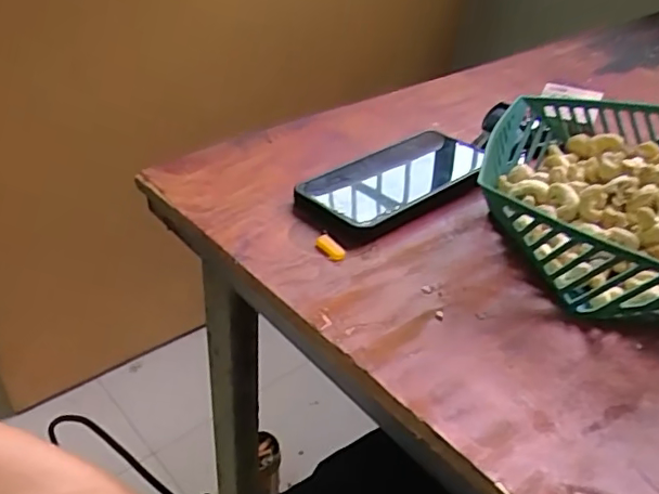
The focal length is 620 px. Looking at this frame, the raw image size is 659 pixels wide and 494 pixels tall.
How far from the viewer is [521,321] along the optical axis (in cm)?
36.0

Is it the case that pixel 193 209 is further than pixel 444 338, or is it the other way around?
pixel 193 209

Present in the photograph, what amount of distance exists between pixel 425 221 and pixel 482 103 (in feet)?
0.73

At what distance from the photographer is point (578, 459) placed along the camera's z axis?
0.933 feet

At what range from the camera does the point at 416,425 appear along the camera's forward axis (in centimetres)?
30.4

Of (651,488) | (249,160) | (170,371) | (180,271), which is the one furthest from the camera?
(170,371)

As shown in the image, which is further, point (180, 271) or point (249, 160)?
point (180, 271)

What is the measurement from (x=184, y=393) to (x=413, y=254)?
2.302ft

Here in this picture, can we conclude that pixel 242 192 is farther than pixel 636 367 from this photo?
Yes

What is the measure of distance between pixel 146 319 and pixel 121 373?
10.5cm

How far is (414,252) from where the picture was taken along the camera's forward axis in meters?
0.41

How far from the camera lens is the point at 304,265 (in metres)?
0.39

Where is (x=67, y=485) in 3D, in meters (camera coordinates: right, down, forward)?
(-0.138, 0.126, 0.324)

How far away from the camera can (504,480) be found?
0.898ft

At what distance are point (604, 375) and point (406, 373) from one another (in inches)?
4.13

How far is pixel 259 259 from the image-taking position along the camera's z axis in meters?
0.40

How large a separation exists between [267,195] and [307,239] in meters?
0.07

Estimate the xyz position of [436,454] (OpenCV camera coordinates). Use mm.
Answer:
(52, 102, 302)

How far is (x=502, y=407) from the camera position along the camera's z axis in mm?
306

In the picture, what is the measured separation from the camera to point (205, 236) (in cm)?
42.2

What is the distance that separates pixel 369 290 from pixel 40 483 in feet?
0.68

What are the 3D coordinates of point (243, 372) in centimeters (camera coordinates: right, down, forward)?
(-8.1, 11.8, 58.0)

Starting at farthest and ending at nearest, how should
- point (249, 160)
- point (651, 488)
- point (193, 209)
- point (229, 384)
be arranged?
1. point (229, 384)
2. point (249, 160)
3. point (193, 209)
4. point (651, 488)
